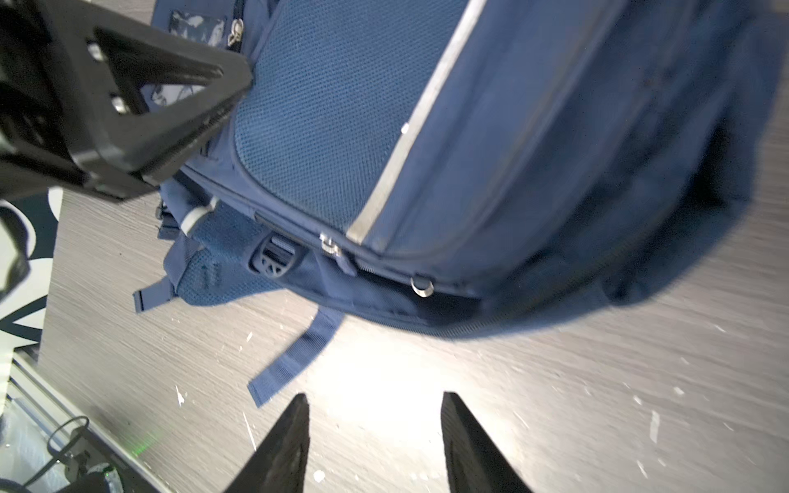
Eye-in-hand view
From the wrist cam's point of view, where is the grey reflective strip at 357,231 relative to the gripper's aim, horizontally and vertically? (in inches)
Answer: left 0.4 inches, up 1.2 inches
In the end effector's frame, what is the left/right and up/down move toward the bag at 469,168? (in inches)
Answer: right 1.7 inches, up 2.4 inches
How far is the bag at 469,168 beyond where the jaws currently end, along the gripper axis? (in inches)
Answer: 2.7 inches
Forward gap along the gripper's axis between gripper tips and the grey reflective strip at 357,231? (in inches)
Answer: 2.8 inches
